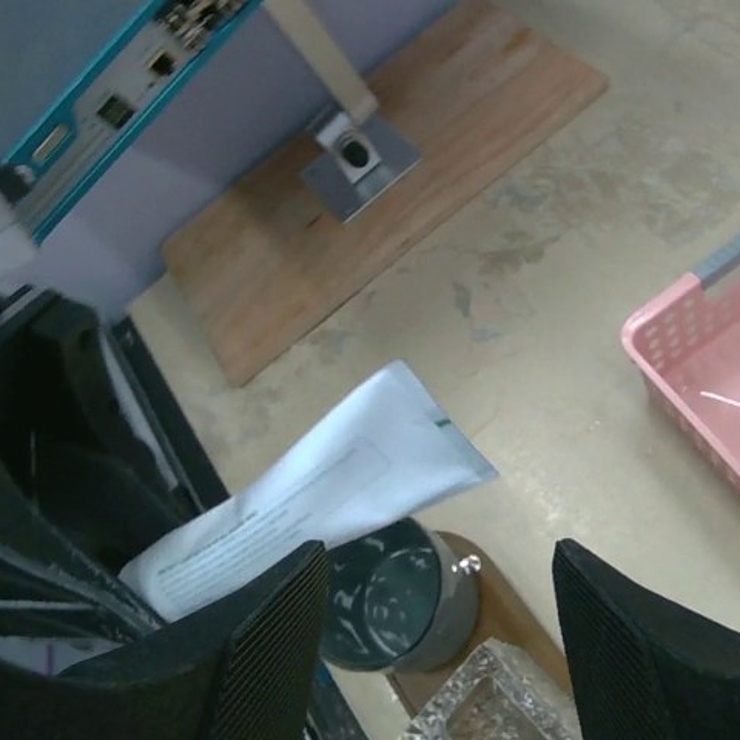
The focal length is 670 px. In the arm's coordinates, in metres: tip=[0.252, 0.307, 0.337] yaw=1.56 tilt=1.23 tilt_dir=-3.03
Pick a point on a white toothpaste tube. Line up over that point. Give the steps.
White toothpaste tube: pixel (383, 461)
Going straight down, the gripper lands at: (614, 658)
Offset right in the image ≈ -0.033 m
Offset up in the image ≈ 0.037 m
Image right, in the arm's axes = (cos(yaw), sin(yaw)) = (cos(1.56), sin(1.56)) = (0.011, 1.000)
Image up, in the arm's axes = (-sin(yaw), cos(yaw)) = (-1.000, 0.011)
Move = offset right × image right + offset up × image up = -0.033 × (0.011, 1.000) + 0.037 × (-1.000, 0.011) = (-0.037, -0.033) m
New position = tip + move = (0.252, 0.307) + (-0.037, -0.033) = (0.215, 0.274) m
Length of the move = √((-0.037)² + (-0.033)²) = 0.050 m
Already lined up (within 0.02 m)? 0.050 ≥ 0.02, so no
